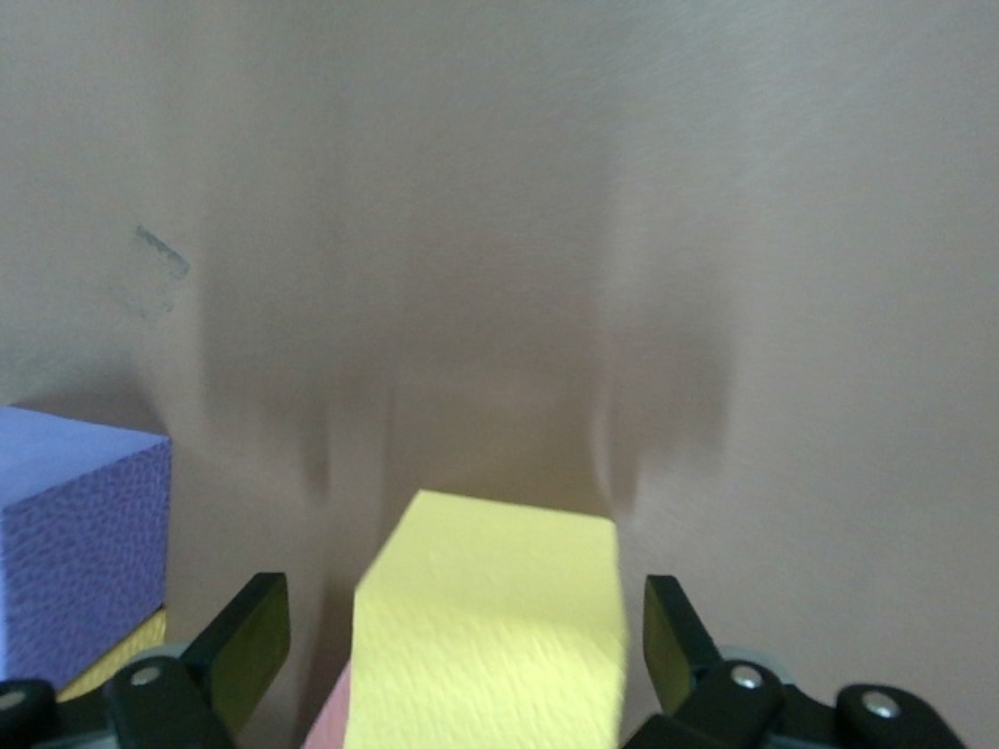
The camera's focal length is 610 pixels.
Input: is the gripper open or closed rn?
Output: Open, fingers apart
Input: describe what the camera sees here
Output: Two black gripper fingers are spread on either side of a yellow block that sits on something pink, with a blue-purple block on top of a yellow one at left and a plain greyish-beige surface behind.
Input: Side offset from my fingertips to the purple block at (78, 546)?
Output: Measured left/right from the fingertips, the purple block at (78, 546) sits 10.5 cm to the left.
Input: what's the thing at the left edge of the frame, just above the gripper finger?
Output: It's a blue-purple block with a textured side.
